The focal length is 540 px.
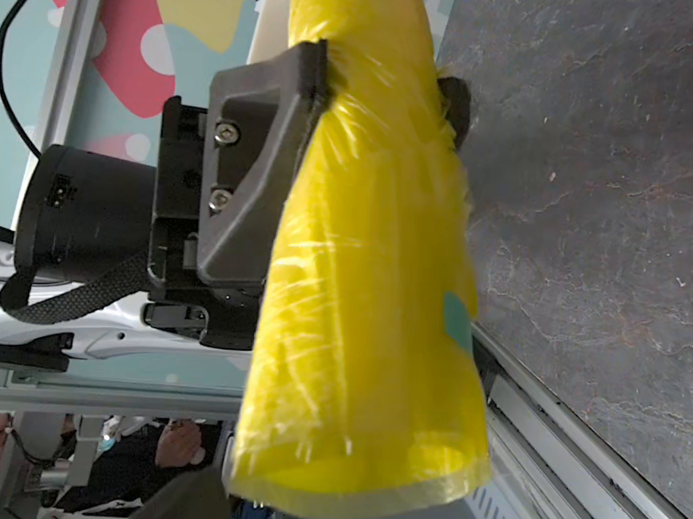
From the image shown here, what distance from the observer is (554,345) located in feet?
1.367

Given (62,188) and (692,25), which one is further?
(692,25)

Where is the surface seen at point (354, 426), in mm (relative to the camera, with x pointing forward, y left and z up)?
(98, -3, -27)

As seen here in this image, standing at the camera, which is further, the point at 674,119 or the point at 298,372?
the point at 674,119

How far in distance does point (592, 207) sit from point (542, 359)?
125 millimetres

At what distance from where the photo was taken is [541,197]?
1.523ft

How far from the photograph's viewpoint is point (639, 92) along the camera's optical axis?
0.369 metres

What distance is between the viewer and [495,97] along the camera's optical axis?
1.867 feet

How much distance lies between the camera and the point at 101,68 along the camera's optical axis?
71.0 cm

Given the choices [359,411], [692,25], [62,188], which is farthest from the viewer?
[692,25]

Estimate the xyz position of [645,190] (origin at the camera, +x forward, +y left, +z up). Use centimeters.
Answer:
(35.1, -21.8, 4.6)

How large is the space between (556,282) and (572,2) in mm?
255

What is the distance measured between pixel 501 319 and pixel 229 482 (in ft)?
1.377

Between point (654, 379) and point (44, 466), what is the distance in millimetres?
945

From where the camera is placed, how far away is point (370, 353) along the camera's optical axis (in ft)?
0.334

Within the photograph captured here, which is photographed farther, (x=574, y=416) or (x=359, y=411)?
(x=574, y=416)

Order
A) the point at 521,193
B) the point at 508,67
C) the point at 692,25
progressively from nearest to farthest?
the point at 692,25
the point at 521,193
the point at 508,67

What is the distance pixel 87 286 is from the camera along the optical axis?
0.873 feet

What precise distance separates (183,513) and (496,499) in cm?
42.2

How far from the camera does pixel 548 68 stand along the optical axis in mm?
486

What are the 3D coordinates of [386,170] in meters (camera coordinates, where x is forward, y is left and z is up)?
(0.118, -0.010, 0.018)

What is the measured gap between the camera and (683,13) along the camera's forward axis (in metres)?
0.339
